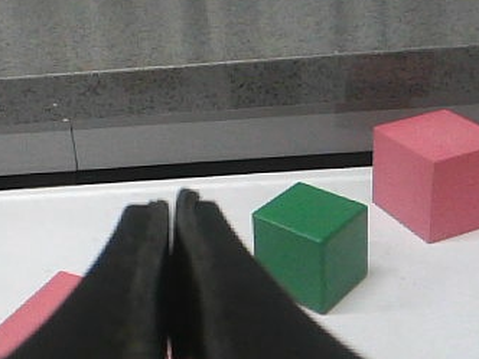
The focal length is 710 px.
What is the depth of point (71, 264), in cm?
47.5
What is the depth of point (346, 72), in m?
0.530
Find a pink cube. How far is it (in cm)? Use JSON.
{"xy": [439, 163], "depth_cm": 44.1}
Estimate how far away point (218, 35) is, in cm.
59.9
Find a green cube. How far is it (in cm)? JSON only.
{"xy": [310, 231], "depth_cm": 39.7}
